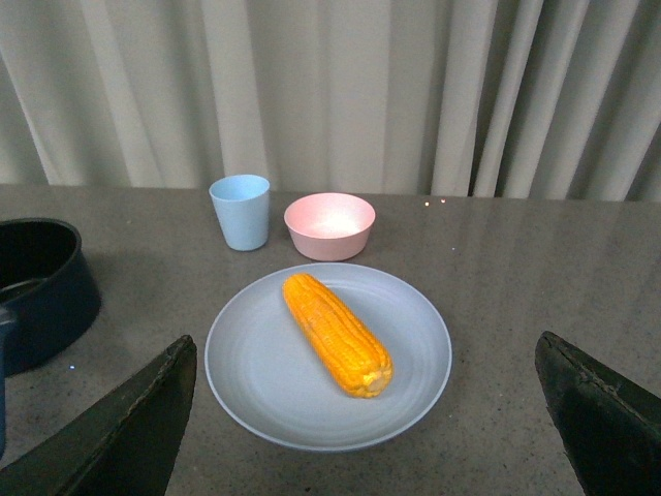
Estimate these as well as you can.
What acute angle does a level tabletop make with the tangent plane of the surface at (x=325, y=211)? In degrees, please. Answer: 58
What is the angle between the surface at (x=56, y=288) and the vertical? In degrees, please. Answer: 3
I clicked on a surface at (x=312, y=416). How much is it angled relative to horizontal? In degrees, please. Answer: 2
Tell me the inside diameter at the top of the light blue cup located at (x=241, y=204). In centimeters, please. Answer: 7
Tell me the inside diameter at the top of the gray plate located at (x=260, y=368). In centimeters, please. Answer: 22
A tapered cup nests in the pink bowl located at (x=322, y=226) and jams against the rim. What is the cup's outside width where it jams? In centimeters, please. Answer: 12
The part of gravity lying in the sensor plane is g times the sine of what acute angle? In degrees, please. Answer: 57
